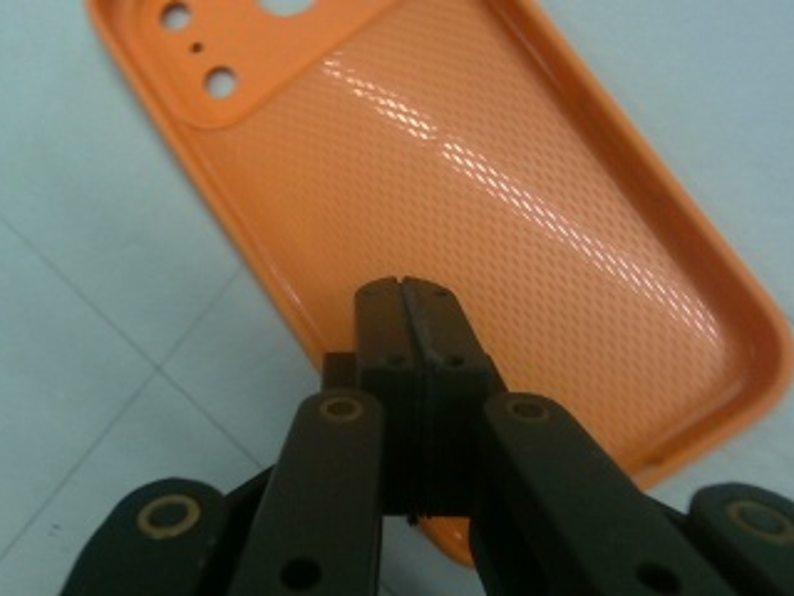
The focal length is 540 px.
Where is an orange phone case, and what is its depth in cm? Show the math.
Location: (472, 187)
Edge pixels: (284, 318), (591, 75)
Apparent size = sqrt((591 - 284)^2 + (318 - 75)^2) = 392 px
True size: about 8.2 cm
Depth = focal length * true size / apparent size = 540 * 8.2 / 392 = 11.3 cm
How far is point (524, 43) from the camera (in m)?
0.12
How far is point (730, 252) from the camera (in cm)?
10.6
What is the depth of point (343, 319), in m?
0.12
